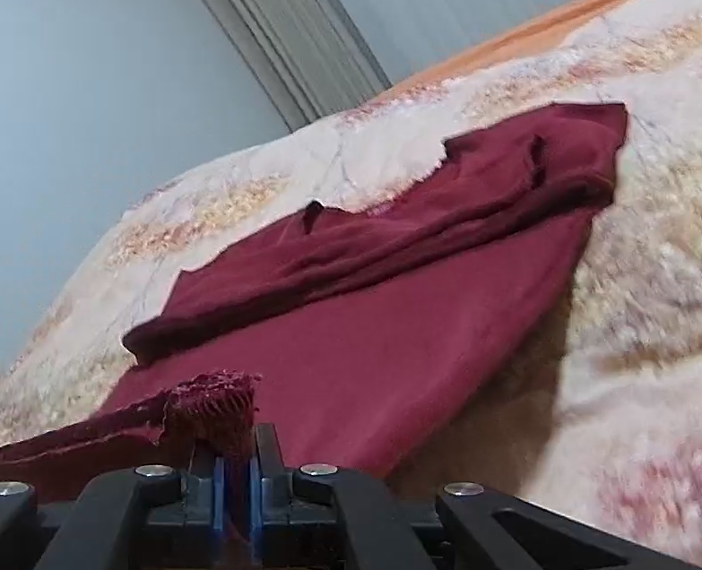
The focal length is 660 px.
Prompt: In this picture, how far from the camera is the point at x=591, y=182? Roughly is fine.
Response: ~38 centimeters

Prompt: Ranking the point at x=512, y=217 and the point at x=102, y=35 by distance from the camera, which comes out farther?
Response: the point at x=102, y=35

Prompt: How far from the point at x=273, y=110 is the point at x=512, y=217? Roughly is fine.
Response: ~286 centimeters

